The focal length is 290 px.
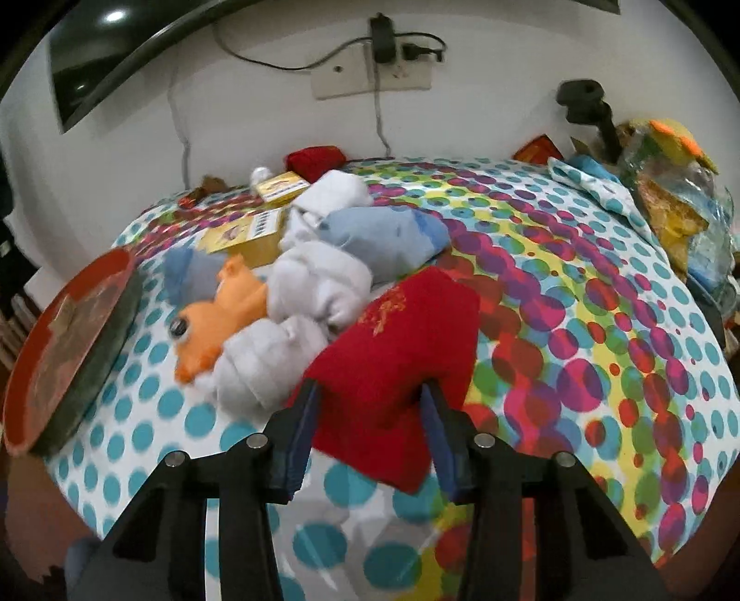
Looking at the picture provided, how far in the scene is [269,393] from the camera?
12.3cm

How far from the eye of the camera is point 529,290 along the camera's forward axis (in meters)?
0.180

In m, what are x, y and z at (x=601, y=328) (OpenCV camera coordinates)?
(0.159, 0.010, 0.147)

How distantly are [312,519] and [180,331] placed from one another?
11.9cm

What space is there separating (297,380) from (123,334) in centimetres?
21.5

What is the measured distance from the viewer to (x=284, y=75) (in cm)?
30.0

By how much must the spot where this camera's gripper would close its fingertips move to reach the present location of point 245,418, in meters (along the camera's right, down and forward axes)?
(-0.071, 0.023, 0.014)

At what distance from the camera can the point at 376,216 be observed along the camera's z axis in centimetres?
18.8

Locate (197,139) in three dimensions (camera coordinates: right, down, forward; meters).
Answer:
(-0.307, -0.313, 0.371)

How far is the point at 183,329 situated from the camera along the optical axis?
0.133 m

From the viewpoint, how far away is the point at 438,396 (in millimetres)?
96

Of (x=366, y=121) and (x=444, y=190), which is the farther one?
(x=366, y=121)

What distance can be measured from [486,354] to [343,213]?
0.419 ft

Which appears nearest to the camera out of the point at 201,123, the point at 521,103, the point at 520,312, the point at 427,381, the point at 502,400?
the point at 427,381

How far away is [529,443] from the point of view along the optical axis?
11.3 centimetres

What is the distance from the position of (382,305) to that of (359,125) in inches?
14.86

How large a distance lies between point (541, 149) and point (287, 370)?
0.471m

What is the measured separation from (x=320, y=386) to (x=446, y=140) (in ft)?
1.371

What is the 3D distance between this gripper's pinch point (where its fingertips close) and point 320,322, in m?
0.048

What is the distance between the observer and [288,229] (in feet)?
0.692

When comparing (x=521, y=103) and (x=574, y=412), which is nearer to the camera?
(x=574, y=412)

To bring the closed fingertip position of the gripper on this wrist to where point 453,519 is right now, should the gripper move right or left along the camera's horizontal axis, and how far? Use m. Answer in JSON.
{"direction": "right", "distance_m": 0.035}

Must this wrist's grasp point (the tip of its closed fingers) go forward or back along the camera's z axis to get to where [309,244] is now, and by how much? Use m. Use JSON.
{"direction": "forward", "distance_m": 0.035}

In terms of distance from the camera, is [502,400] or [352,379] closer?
[352,379]

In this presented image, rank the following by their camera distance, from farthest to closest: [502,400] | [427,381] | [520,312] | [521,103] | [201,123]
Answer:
[201,123] → [521,103] → [520,312] → [502,400] → [427,381]

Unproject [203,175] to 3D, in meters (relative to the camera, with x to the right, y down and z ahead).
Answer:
(-0.314, -0.262, 0.428)

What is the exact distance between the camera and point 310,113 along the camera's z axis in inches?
13.83
